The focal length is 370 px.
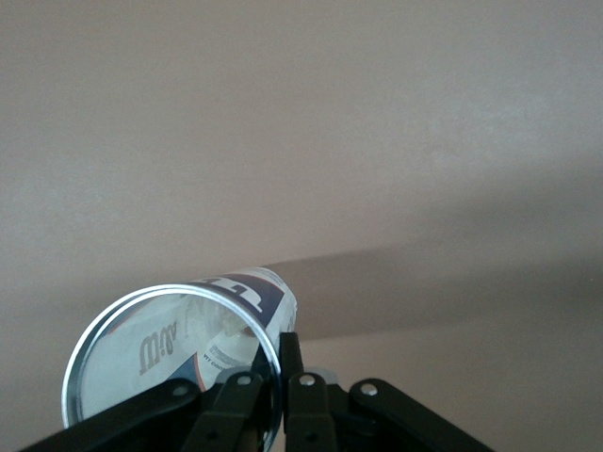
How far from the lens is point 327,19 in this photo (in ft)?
1.04

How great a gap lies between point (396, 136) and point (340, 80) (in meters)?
0.07

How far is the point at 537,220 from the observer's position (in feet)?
1.08

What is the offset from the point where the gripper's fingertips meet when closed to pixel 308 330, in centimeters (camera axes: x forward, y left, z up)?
(17.0, -1.4, -2.9)

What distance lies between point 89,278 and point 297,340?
0.852 feet

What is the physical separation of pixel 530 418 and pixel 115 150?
45.6 centimetres

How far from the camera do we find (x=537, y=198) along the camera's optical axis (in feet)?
1.08

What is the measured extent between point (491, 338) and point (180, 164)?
1.068ft

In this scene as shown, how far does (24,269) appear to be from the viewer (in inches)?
12.96

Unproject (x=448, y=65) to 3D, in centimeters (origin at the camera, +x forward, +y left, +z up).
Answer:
(32.2, -12.8, 14.6)

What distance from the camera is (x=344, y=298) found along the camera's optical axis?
333mm

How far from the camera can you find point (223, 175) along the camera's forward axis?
325mm

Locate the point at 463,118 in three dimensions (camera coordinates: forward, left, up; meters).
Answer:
(0.324, -0.142, 0.100)

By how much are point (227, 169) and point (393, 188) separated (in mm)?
149

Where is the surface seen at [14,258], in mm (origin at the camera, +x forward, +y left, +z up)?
(328, 263, -26)

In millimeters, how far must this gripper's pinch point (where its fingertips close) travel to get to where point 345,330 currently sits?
180

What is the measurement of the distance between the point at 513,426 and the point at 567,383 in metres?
0.07

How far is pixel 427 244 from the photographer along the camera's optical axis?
1.085 ft

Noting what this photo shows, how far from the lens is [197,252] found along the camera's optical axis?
329mm

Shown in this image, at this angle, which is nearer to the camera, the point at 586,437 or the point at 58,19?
the point at 58,19

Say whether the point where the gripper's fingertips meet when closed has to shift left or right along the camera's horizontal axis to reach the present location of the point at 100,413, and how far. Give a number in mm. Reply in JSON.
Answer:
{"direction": "left", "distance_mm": 45}

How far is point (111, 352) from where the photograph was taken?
6.06 inches

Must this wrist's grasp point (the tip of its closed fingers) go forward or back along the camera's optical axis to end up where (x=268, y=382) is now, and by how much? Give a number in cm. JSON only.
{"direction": "back", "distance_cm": 3.7}
